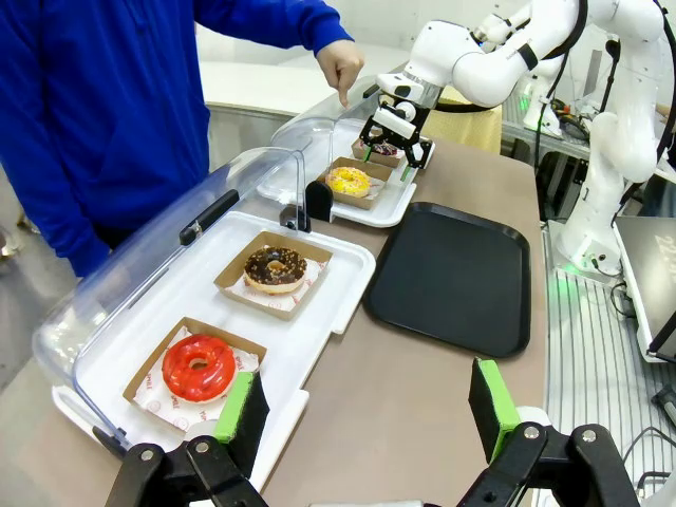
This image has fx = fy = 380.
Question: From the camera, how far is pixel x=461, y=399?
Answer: 45.3 centimetres

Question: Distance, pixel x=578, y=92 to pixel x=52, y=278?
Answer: 342.8 centimetres

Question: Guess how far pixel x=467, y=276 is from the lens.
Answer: 63.3 centimetres

